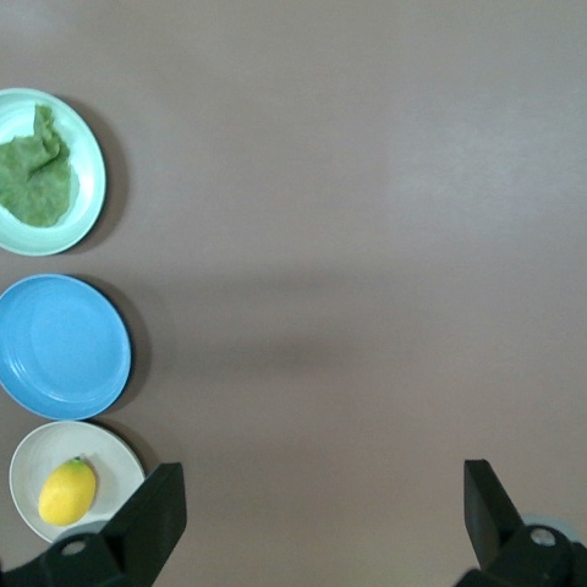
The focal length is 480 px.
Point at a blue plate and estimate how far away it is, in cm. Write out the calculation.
Pixel: (56, 339)
Edges: (58, 275), (58, 418)
Apparent size = 418 - 275 = 143 px
Physical size ~ 19.5 cm
Distance = focal length * physical size / apparent size = 480 * 19.5 / 143 = 65.5 cm
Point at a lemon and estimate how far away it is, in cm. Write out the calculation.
Pixel: (67, 492)
Edges: (45, 481), (91, 504)
Apparent size = sqrt((91 - 45)**2 + (504 - 481)**2) = 51 px
Physical size ~ 6.5 cm
Distance = focal length * physical size / apparent size = 480 * 6.5 / 51 = 61.2 cm
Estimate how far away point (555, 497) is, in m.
0.618
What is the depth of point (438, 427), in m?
0.617
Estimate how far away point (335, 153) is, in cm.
56.7
